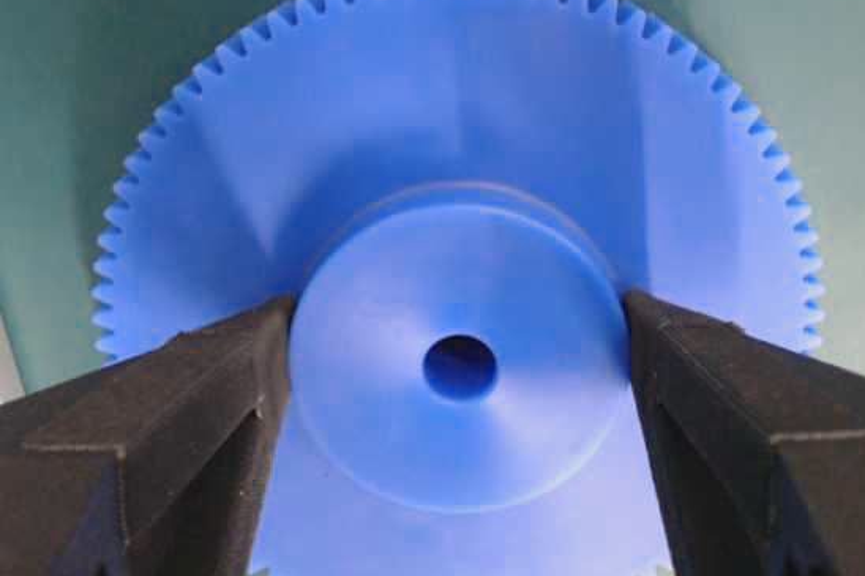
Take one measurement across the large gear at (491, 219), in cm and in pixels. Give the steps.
Real size ≈ 12.1 cm
Edge pixels: (258, 571), (632, 7)
Size in the image = √((632 − 258)² + (571 − 7)²) = 677 px
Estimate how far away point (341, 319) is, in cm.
16.0
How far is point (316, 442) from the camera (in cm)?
16.8
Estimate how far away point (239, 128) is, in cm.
15.9
